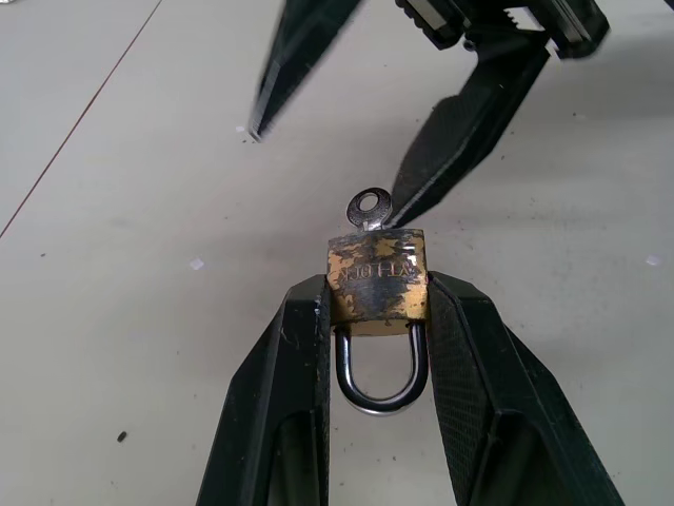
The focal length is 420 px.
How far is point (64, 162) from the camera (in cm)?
21.4
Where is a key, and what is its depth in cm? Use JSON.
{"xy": [370, 208], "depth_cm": 11.1}
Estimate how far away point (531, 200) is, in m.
0.179
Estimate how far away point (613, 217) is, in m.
0.174
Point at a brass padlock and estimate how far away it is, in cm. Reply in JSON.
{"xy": [376, 283], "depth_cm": 9.4}
